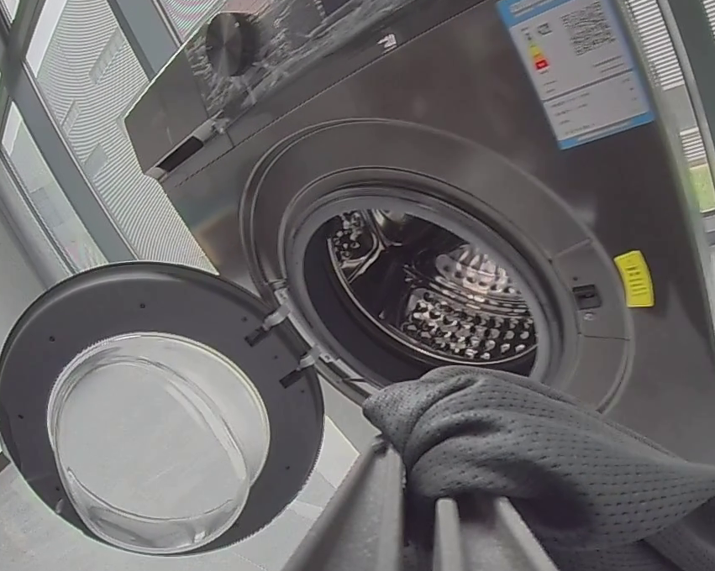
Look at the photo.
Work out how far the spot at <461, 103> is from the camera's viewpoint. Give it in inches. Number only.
11.5
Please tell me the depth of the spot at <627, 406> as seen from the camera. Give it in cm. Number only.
39.4
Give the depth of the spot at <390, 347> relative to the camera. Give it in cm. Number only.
64.0
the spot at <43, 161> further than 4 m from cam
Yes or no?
no
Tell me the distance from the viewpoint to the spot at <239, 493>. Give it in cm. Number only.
56.5
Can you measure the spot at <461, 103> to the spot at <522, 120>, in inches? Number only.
1.8
